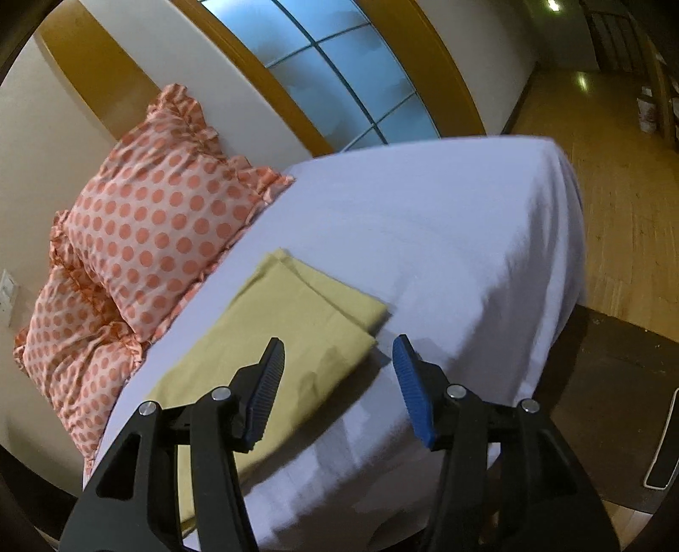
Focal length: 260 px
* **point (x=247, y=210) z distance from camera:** 43.6 cm.
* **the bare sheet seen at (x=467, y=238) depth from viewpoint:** 14.8 cm.
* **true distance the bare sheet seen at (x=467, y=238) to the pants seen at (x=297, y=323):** 12.8 cm.
